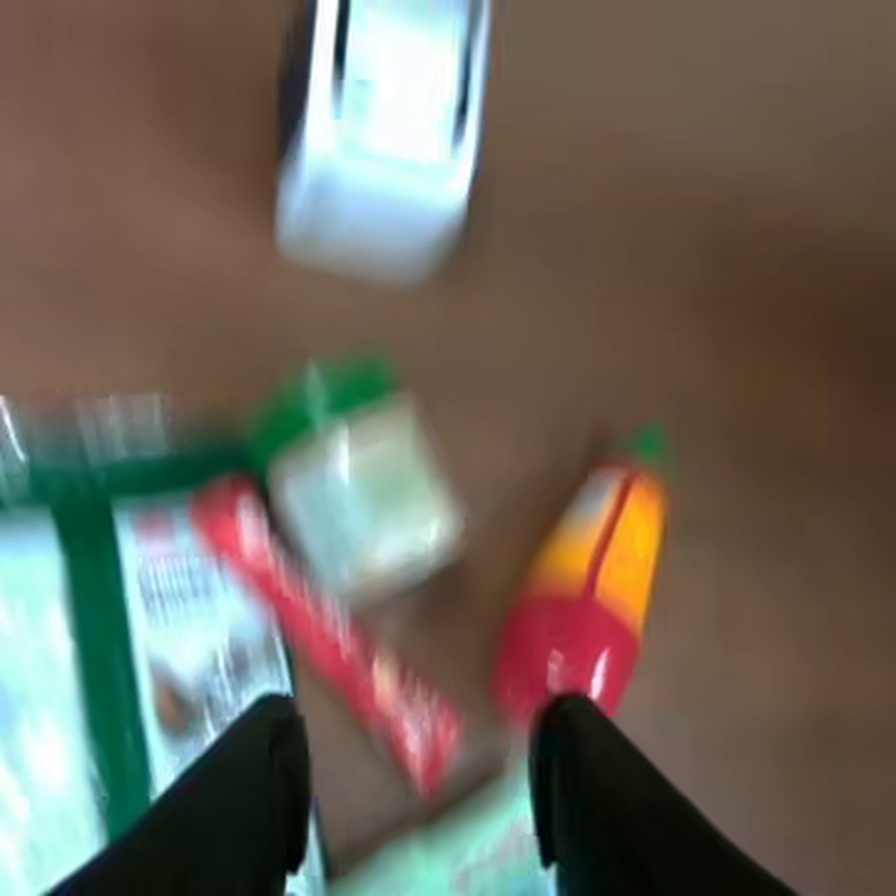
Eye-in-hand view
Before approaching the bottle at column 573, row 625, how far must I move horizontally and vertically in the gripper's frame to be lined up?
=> right 6.1 centimetres, down 14.6 centimetres
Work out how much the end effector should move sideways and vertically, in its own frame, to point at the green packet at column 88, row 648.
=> left 11.9 centimetres, down 11.4 centimetres
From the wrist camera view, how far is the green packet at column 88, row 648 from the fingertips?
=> 22.4 centimetres
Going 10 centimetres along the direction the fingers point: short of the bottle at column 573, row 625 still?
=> yep
